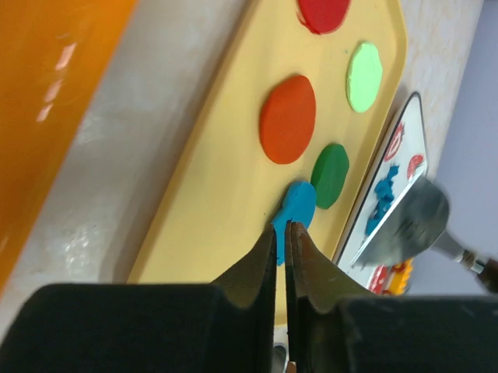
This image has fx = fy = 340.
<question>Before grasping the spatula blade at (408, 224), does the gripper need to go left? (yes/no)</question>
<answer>No</answer>
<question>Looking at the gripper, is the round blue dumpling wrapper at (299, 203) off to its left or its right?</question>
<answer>Right</answer>
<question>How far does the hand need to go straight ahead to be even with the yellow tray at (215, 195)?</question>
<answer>Around 39 mm</answer>
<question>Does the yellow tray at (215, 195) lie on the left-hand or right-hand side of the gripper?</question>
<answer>Left</answer>
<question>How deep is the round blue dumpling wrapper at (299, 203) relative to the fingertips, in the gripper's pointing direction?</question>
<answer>Around 80 mm</answer>
